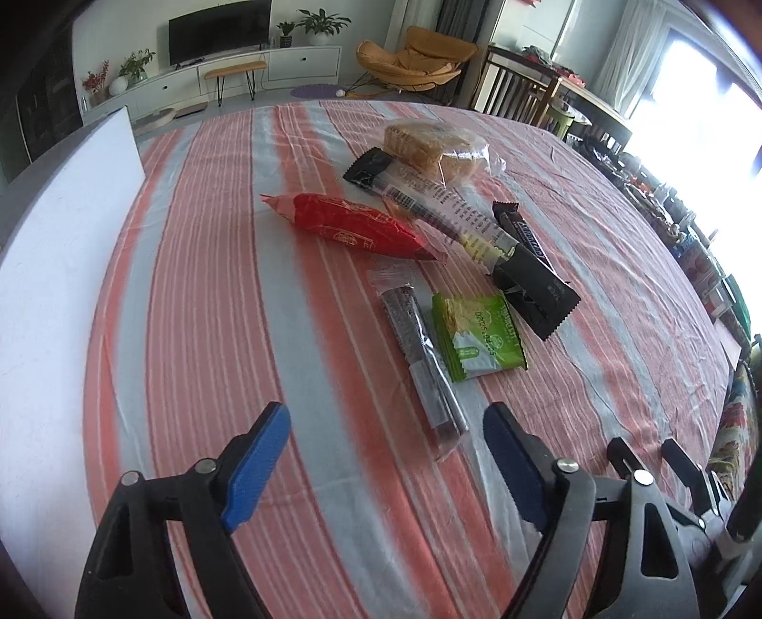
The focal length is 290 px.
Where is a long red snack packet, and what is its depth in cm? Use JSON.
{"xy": [353, 224], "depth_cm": 17.6}
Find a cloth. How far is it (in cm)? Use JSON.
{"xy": [226, 310], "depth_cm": 15.7}
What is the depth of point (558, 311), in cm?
17.4
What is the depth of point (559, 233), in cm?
26.5
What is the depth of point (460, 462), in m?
0.136
